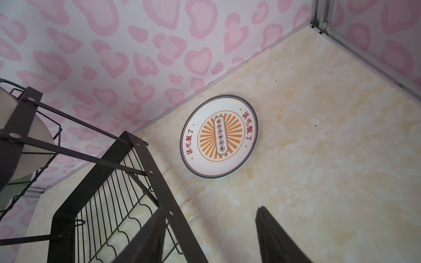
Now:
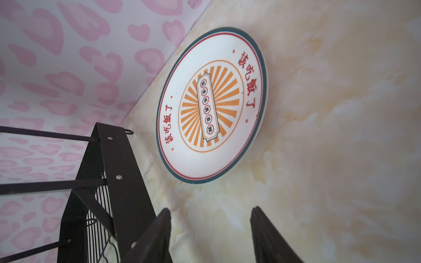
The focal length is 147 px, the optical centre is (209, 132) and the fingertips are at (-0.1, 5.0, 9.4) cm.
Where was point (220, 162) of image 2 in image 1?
[228, 167]
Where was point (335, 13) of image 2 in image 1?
[288, 106]
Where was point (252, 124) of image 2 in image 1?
[249, 148]
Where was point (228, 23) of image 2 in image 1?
[237, 92]
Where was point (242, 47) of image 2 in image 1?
[245, 109]
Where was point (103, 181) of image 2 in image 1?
[142, 172]
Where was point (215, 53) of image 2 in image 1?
[228, 107]
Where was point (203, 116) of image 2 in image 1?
[217, 140]
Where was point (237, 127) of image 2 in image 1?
[240, 149]
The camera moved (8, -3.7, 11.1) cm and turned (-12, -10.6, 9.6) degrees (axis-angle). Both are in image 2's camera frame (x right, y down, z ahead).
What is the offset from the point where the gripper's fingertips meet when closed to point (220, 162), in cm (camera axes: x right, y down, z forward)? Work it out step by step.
In image 1: (228, 167)
Lens distortion: small
With the camera's turn undone = (228, 167) rotated by (12, 10.6, -9.6) degrees = (259, 130)
Shift in x = 259 - 220 = 39 px
Pixels from centre = 259 - 209 = 50 px
Depth = (focal length * move right - pixels from centre * move ahead) / shift = (147 * 8 - 50 * 11.1) / 39 = (1176 - 555) / 39 = 621 / 39 = 15.9 cm
Right of the camera ≈ 1.2 cm
Down from the camera ≈ 3.0 cm
Offset = (right, down, depth) - fingertips = (1.2, 3.0, 15.9) - (-0.1, 5.0, 9.4) = (1.3, -2.0, 6.5) cm
Between the fingers? no
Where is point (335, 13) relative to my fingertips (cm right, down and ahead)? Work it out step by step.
In image 1: (288, 106)
Lens distortion: small, but non-square pixels can throw off triangulation
Estimated depth ≈ 11.9 cm
Right of the camera ≈ 10.3 cm
Down from the camera ≈ -9.0 cm
Offset = (right, down, depth) - fingertips = (10.3, -9.0, 11.9) - (-0.1, 5.0, 9.4) = (10.4, -14.0, 2.5) cm
Between the fingers? no
